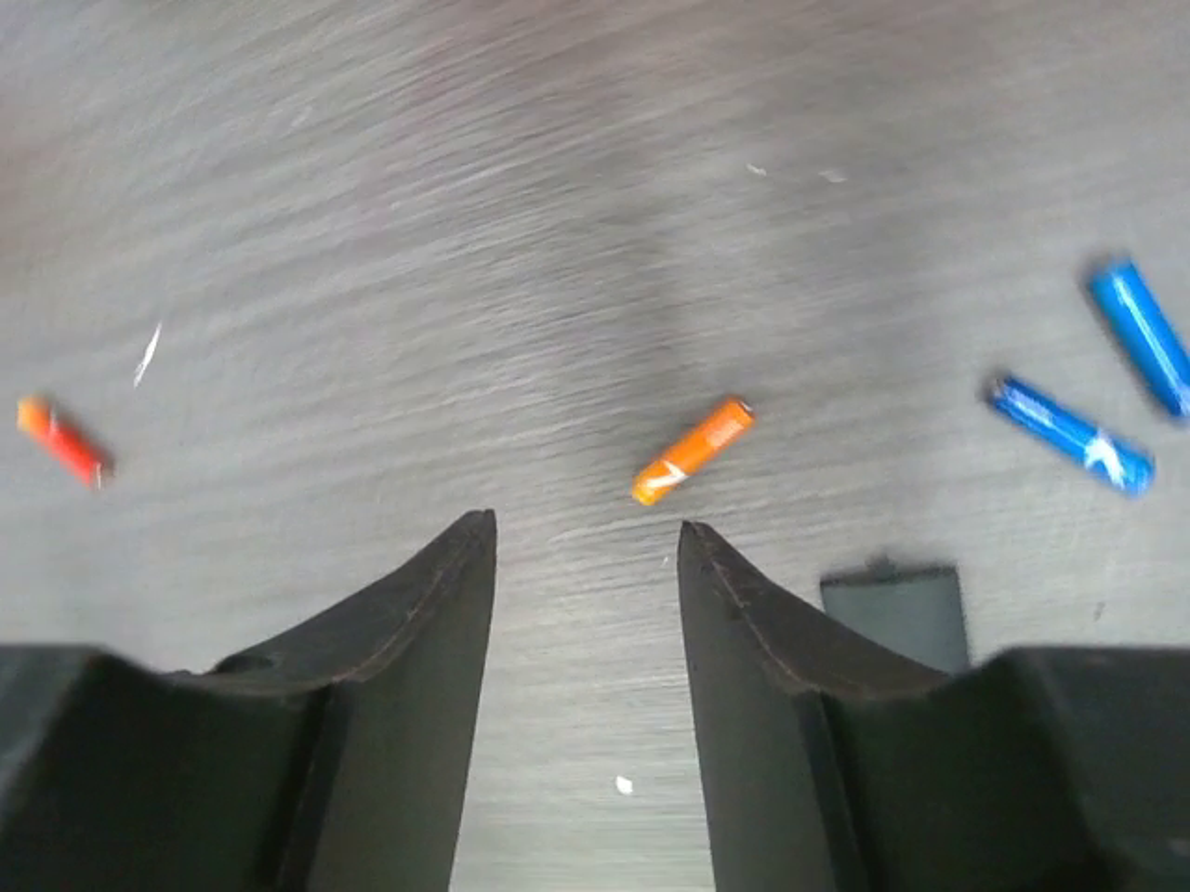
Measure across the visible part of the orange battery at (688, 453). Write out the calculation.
Physical span ≈ 4.4 cm
Edge pixels: (636, 498), (747, 405)
Span in pixels = √((747 - 636)² + (498 - 405)²) = 145 px
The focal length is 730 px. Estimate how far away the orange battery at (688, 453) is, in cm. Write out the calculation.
Depth = focal length · physical span / span in pixels = 730 · 4.4 / 145 = 22.2 cm
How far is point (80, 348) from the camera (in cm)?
28.6
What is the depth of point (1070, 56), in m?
0.181
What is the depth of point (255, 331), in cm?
26.2
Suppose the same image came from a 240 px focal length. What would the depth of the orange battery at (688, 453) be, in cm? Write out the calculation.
Depth = focal length · physical span / span in pixels = 240 · 4.4 / 145 = 7.3 cm
